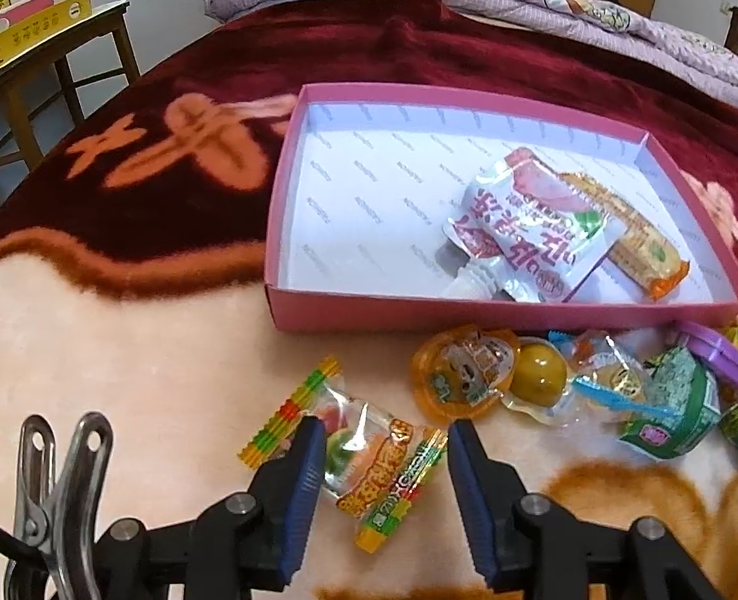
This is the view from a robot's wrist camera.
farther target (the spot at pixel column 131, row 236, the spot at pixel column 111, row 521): The spot at pixel column 131, row 236.
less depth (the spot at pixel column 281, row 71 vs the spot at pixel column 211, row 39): The spot at pixel column 281, row 71.
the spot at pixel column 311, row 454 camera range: 9.6 cm.
